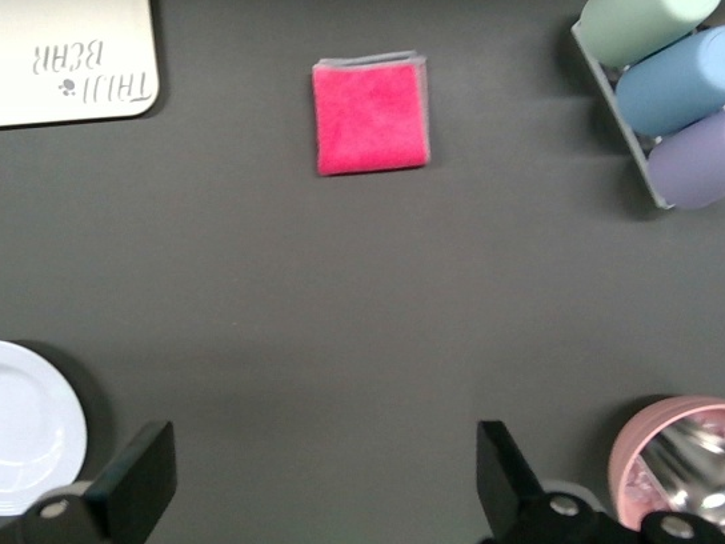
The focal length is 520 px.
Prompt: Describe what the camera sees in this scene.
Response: A folded pink cloth with grey edges lies on a plain grey surface, with a white plate at the left and a pink container holding something shiny at the lower right. Green, blue and purple cups lie in a rack at the upper right, and part of a pale mat or tray with lettering shows at the upper left. Two black gripper fingers reach in from the bottom edge.

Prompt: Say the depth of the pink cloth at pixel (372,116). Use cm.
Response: 54.4

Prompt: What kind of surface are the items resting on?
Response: A plain dark grey surface

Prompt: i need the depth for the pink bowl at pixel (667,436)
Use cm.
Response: 58.6

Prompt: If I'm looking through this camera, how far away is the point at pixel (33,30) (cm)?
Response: 55.3

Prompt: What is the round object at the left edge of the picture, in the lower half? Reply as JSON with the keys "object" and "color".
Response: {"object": "plate", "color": "white"}

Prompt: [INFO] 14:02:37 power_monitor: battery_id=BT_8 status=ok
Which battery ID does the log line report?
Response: BT_8

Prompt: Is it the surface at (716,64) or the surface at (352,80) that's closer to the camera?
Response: surface at (716,64)

